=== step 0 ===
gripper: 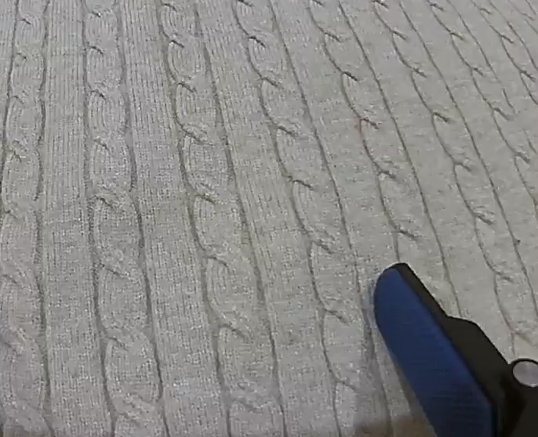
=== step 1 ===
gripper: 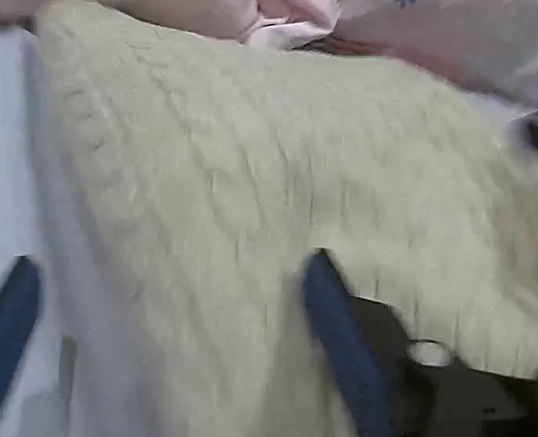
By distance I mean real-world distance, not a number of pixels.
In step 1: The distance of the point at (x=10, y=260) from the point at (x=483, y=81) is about 471 millimetres.
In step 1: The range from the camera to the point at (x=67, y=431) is 125 millimetres.
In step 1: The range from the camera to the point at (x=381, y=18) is 370 millimetres.
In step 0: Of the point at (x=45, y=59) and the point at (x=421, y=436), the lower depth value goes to the point at (x=421, y=436).
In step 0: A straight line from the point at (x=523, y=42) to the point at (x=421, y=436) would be 159 millimetres long.
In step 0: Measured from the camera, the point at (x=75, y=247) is 111 millimetres away.
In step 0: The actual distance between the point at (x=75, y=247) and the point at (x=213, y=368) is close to 45 millimetres.
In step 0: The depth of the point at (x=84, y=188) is 119 millimetres.
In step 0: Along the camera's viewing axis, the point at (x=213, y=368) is 105 millimetres out.
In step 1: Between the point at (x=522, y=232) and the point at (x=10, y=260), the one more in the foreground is the point at (x=10, y=260).
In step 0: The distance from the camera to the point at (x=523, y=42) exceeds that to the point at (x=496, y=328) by 58 millimetres.
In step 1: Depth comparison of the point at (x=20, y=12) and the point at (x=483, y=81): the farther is the point at (x=483, y=81).
